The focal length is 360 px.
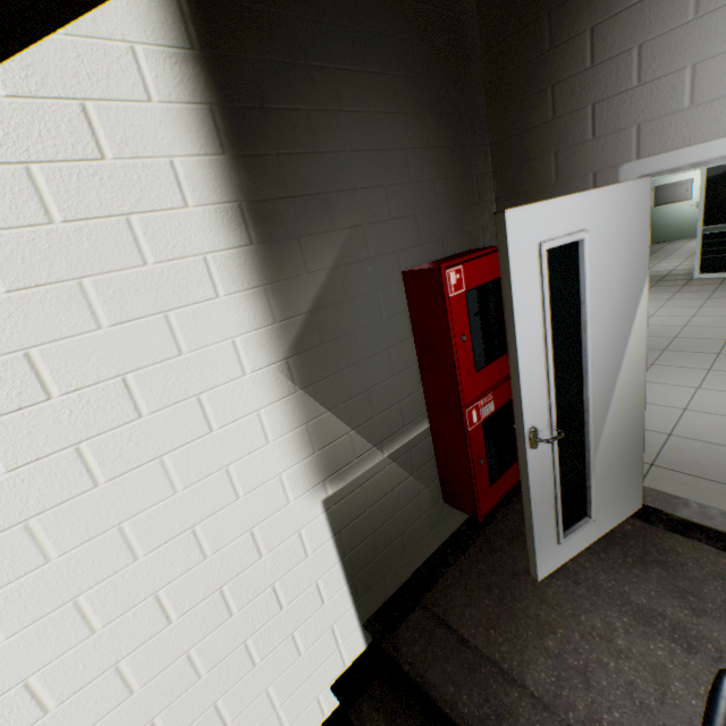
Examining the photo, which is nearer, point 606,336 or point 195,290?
point 195,290

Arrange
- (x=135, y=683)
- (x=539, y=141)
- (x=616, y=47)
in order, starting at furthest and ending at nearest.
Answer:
(x=539, y=141) > (x=616, y=47) > (x=135, y=683)

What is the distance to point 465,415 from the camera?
81.7 inches

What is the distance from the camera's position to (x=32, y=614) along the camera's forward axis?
3.85ft

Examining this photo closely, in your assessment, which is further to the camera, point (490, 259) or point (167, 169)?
point (490, 259)

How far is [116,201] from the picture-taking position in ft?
3.91

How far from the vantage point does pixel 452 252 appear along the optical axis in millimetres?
2275

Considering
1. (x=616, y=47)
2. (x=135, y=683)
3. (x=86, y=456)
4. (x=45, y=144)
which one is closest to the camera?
(x=45, y=144)

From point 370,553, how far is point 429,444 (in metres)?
0.74

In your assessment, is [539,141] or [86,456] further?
[539,141]

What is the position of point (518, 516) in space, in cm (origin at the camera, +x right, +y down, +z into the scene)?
(113, 111, 263)

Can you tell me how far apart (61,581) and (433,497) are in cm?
193

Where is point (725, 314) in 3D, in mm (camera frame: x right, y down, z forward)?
(5203, -692, 5211)

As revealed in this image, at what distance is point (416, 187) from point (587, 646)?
8.27ft

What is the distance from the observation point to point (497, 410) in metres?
2.29

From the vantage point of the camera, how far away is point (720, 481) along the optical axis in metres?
2.54

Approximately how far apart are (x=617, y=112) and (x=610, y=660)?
2.70 m

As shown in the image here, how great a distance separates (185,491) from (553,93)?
2.75 m

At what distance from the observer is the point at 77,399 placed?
3.89 ft

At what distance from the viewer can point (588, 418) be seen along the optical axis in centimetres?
201

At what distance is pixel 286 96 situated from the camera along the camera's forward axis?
4.94 ft

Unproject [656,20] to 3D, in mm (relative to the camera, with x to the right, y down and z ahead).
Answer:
(1331, -1552, 1647)

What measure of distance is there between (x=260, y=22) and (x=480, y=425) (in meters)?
2.17
